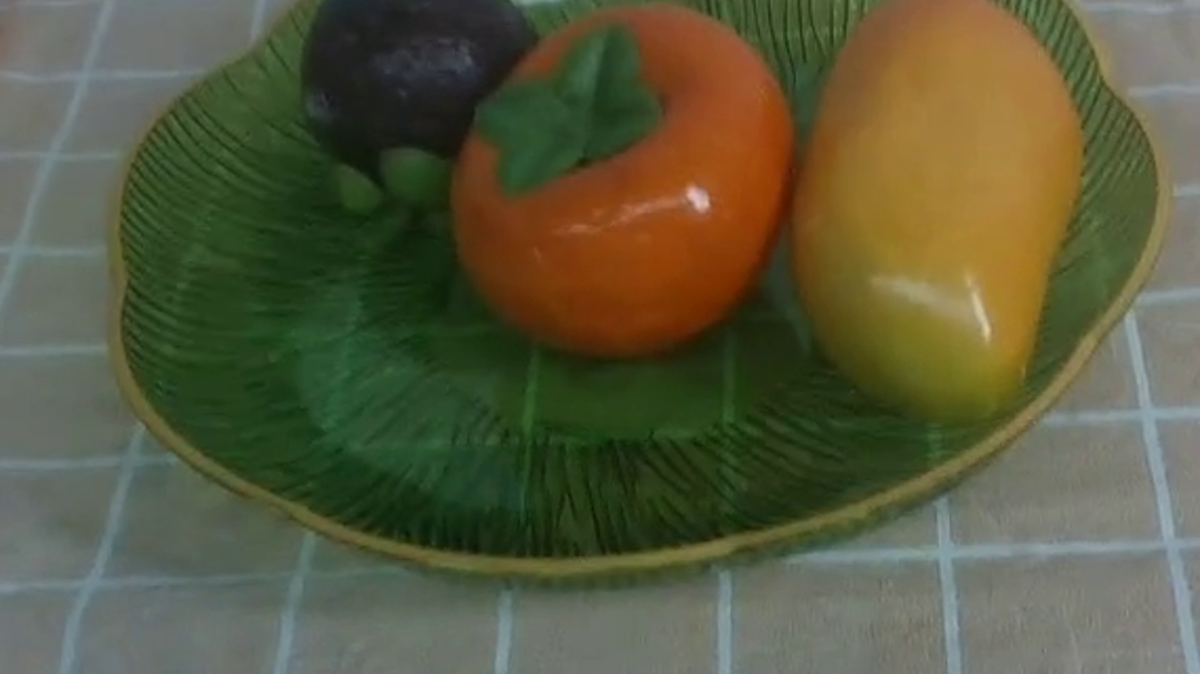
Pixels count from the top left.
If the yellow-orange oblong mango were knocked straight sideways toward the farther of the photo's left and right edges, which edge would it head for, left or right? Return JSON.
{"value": "left"}
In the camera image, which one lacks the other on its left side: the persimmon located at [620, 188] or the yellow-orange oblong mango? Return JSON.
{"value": "the persimmon"}
